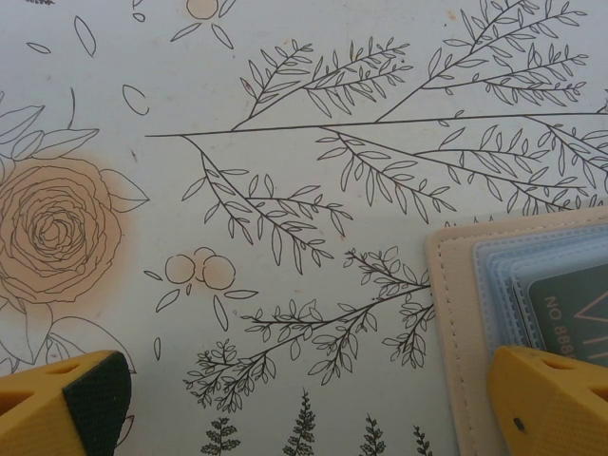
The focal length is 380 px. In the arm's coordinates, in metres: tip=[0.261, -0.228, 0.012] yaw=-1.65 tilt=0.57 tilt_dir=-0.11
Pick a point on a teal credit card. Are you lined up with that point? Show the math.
Teal credit card: pixel (568, 301)
Where the gripper would land: (307, 362)
Gap right in the picture ≈ 0.066 m
Gap up in the picture ≈ 0.015 m
Picture right, in the arm's axes = (cos(yaw), sin(yaw)) = (cos(-1.65), sin(-1.65)) = (-0.079, -0.997)
Picture up, in the arm's axes = (-sin(yaw), cos(yaw)) = (0.997, -0.079)
Move = gap right × picture right + gap up × picture up = 0.066 × (-0.079, -0.997) + 0.015 × (0.997, -0.079) = (0.010, -0.067) m
Goal = tip + move = (0.261, -0.228) + (0.010, -0.067) = (0.271, -0.295) m
Distance to move = √(0.010² + (-0.067)²) = 0.068 m
Lined up (within 0.02 m)? 0.068 ≥ 0.02, so no
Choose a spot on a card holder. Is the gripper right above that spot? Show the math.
Card holder: pixel (450, 247)
Where the gripper would land: (307, 362)
Gap right in the picture ≈ 0.040 m
Gap up in the picture ≈ 0.030 m
Picture right, in the arm's axes = (cos(yaw), sin(yaw)) = (cos(-1.65), sin(-1.65)) = (-0.079, -0.997)
Picture up, in the arm's axes = (-sin(yaw), cos(yaw)) = (0.997, -0.079)
Move = gap right × picture right + gap up × picture up = 0.040 × (-0.079, -0.997) + 0.030 × (0.997, -0.079) = (0.027, -0.042) m
Goal = tip + move = (0.261, -0.228) + (0.027, -0.042) = (0.288, -0.270) m
Distance to move = √(0.027² + (-0.042)²) = 0.050 m
Lined up (within 0.02 m)? 0.050 ≥ 0.02, so no
